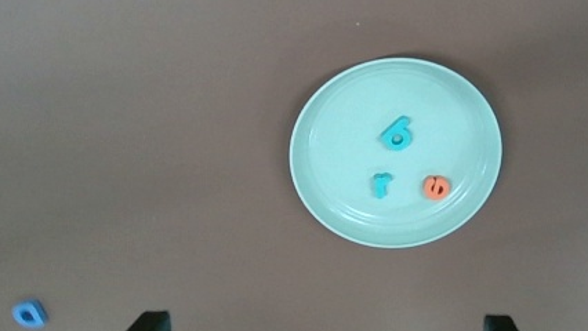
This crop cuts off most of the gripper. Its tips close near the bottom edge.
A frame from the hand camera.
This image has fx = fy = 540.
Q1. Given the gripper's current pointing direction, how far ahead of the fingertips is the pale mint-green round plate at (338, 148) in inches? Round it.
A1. 14 inches

